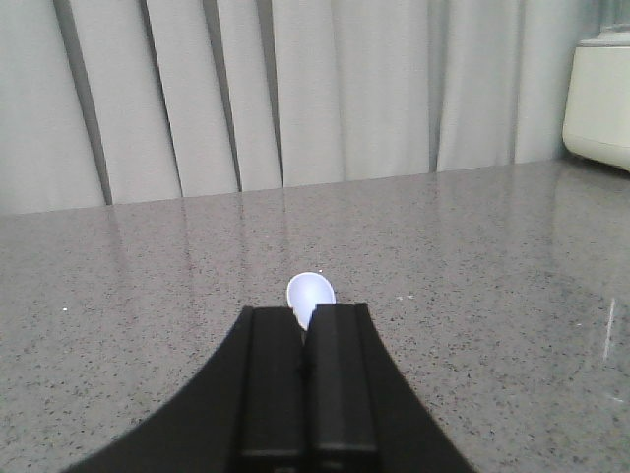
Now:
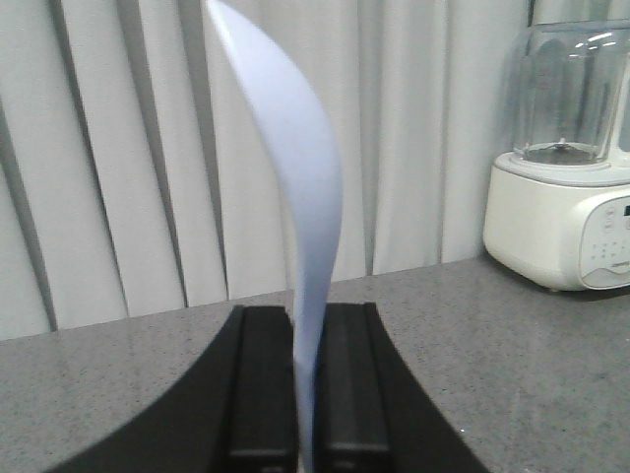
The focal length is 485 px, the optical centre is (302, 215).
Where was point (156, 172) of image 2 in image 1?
[212, 40]
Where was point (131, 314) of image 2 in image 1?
[185, 194]
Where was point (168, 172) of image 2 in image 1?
[225, 38]
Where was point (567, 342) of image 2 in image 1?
out of view
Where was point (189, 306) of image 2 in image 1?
[243, 191]
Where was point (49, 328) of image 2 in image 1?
[104, 202]
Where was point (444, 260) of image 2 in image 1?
[517, 160]
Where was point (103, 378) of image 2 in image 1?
[156, 235]
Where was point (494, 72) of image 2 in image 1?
out of view
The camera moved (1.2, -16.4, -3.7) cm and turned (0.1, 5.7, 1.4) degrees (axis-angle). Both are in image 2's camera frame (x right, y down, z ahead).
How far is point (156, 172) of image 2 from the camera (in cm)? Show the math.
Same point in image 1: (212, 40)
Lens distortion: small
Corrected for the turn = (212, 40) rotated by (-0.1, -5.7, -1.4) degrees = (157, 40)
Disparity in y = 40 - 172 = -132 px
Pixels from centre = 40 - 215 = -175 px
Depth = (focal length * move down - pixels from centre * move ahead) / disparity = (485 * (-16.4) - (-175) * (-3.7)) / (-132) = (-7954 - 647.5) / (-132) = -8601.5 / (-132) = 65.2 cm
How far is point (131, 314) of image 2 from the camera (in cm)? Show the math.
Same point in image 1: (185, 194)
Lens distortion: small
Corrected for the turn = (185, 194) rotated by (-0.1, -5.7, -1.4) degrees = (132, 198)
Disparity in y = 198 - 314 = -116 px
Pixels from centre = 198 - 215 = -17 px
Depth = (focal length * move down - pixels from centre * move ahead) / disparity = (485 * (-16.4) - (-17) * (-3.7)) / (-116) = (-7954 - 62.9) / (-116) = -8016.9 / (-116) = 69.1 cm
